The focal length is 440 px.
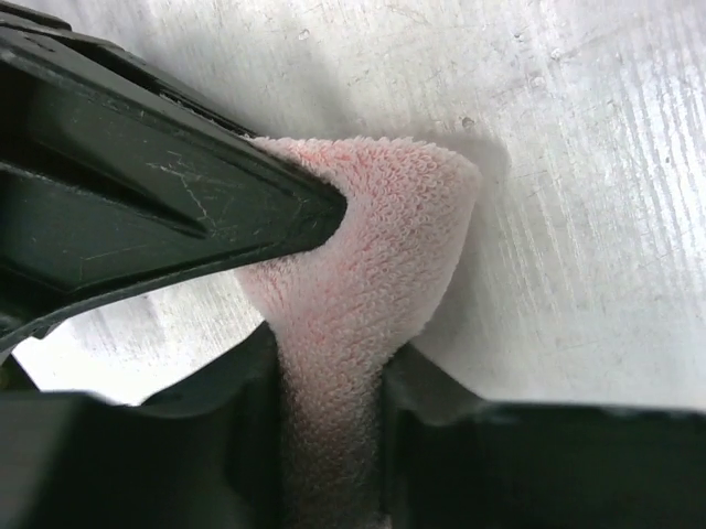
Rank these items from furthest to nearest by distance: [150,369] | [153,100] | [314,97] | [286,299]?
[150,369]
[314,97]
[286,299]
[153,100]

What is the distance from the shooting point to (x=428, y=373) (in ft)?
0.299

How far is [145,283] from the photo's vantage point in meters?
0.112

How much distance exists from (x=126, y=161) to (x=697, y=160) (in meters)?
0.141

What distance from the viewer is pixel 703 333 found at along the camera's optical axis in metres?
0.119

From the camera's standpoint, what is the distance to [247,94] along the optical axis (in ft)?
0.503

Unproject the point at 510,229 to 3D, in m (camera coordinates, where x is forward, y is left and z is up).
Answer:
(0.131, -0.048, 0.012)

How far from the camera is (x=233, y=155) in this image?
0.335ft

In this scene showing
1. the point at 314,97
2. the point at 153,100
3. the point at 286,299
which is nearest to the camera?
the point at 153,100

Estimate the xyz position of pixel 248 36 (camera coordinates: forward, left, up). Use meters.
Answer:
(0.147, 0.035, 0.079)

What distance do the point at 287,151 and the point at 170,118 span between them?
3.1cm

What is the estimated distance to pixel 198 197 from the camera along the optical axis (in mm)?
106

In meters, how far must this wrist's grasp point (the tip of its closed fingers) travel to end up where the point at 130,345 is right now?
0.130

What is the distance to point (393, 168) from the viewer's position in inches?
4.36

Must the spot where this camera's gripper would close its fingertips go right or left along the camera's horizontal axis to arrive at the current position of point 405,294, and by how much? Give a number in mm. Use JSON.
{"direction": "right", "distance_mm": 19}

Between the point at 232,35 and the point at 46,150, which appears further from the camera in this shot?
the point at 232,35

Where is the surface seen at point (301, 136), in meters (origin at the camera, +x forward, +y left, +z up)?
(0.150, 0.017, 0.046)

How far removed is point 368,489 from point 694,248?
106 mm

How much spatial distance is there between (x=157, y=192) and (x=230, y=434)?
0.067 meters

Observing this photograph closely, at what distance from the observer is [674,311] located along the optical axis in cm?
12.0

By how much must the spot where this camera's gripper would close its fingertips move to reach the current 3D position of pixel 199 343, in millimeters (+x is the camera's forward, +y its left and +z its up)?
(50, 65, -17)

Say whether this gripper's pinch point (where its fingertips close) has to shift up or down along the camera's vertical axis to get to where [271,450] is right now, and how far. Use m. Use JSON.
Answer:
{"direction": "down", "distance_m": 0.021}

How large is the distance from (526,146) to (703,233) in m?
0.050

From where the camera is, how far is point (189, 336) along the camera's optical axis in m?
0.201

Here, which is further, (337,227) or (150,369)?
(150,369)

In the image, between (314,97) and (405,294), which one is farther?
(314,97)

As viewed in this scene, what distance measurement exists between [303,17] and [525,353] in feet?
0.425
